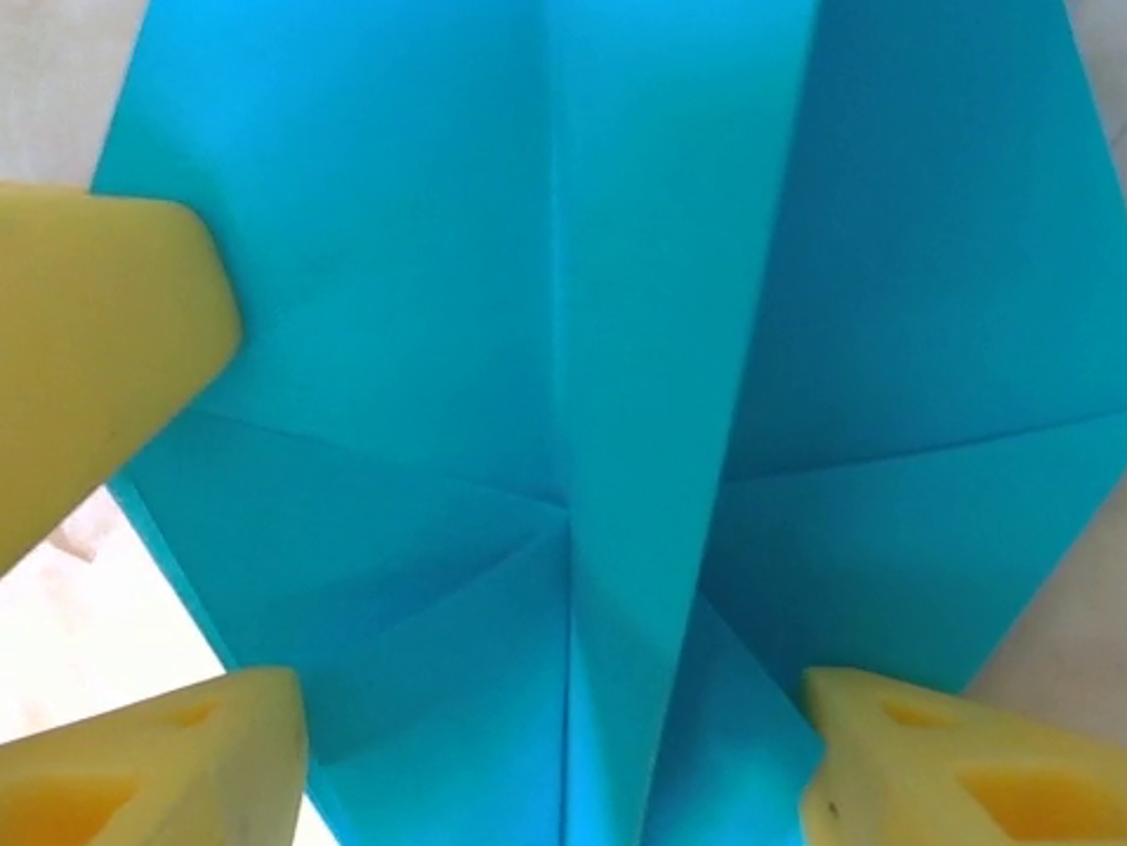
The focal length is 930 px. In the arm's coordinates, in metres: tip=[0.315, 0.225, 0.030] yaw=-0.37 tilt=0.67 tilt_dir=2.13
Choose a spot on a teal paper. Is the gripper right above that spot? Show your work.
Teal paper: pixel (548, 458)
Where the gripper would land: (551, 711)
Gap right in the picture ≈ 0.001 m
Gap up in the picture ≈ 0.026 m
Picture right, in the arm's axes = (cos(yaw), sin(yaw)) = (cos(-0.37), sin(-0.37)) = (0.932, -0.362)
Picture up, in the arm's axes = (-sin(yaw), cos(yaw)) = (0.362, 0.932)
Move = gap right · picture right + gap up · picture up = 0.001 · (0.932, -0.362) + 0.026 · (0.362, 0.932) = (0.010, 0.024) m
Goal = tip + move = (0.315, 0.225) + (0.010, 0.024) = (0.325, 0.249) m
Length of the move = √(0.010² + 0.024²) = 0.026 m
Lined up (within 0.02 m)? 0.026 ≥ 0.02, so no
